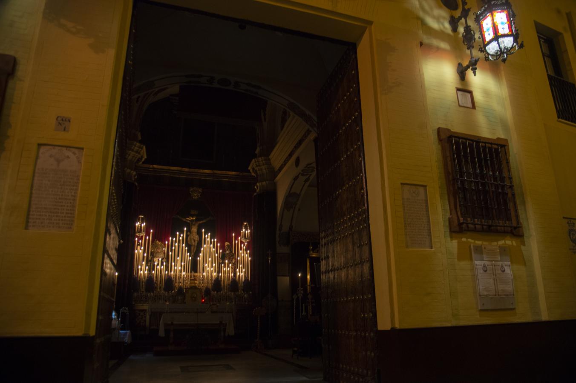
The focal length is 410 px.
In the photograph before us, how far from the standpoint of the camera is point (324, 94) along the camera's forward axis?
19.8ft

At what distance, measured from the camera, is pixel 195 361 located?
768 cm

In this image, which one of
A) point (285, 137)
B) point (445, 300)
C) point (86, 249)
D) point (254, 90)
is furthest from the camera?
point (285, 137)

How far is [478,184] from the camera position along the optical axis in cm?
473

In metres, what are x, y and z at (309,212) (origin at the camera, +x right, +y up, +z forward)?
(0.68, -0.66, 12.91)

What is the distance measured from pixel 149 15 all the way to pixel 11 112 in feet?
12.0

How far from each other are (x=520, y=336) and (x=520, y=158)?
2.17 m

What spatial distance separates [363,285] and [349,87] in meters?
2.50

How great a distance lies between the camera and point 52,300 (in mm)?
3207

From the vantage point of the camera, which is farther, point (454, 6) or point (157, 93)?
point (157, 93)

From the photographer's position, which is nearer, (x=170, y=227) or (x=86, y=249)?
(x=86, y=249)

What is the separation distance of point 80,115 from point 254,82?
4.33m

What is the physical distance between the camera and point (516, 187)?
5.01 meters

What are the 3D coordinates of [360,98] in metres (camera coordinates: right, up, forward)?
(0.88, 1.13, 4.96)

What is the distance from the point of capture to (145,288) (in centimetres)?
1120

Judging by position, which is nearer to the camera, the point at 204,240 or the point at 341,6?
the point at 341,6

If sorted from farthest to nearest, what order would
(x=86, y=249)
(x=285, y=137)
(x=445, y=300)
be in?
(x=285, y=137), (x=445, y=300), (x=86, y=249)

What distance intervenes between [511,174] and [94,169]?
4665mm

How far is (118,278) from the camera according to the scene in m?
10.2

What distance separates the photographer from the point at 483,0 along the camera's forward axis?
210 inches

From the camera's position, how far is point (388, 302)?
13.3ft

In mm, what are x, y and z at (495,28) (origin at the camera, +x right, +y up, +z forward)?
(2496, 1963, 4887)

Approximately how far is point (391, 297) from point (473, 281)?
42.3 inches
